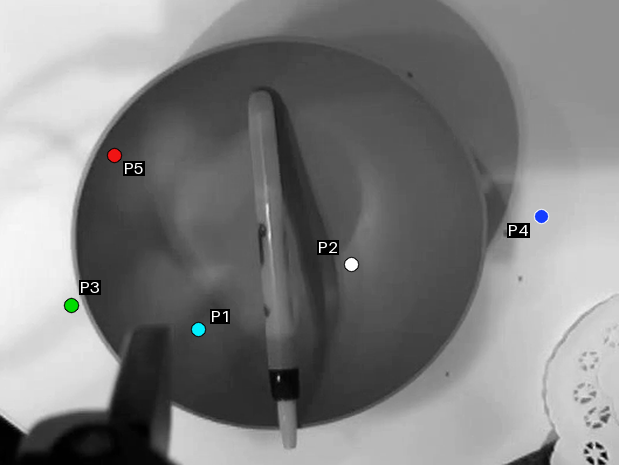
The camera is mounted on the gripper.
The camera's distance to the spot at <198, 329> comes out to 40.4 centimetres.
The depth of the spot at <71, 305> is 40.9 centimetres.
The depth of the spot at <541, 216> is 43.5 centimetres.
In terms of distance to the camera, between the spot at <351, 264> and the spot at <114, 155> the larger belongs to the spot at <351, 264>.
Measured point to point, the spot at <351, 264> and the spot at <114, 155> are 13.6 centimetres apart.
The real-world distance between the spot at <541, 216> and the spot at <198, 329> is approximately 17.8 centimetres.
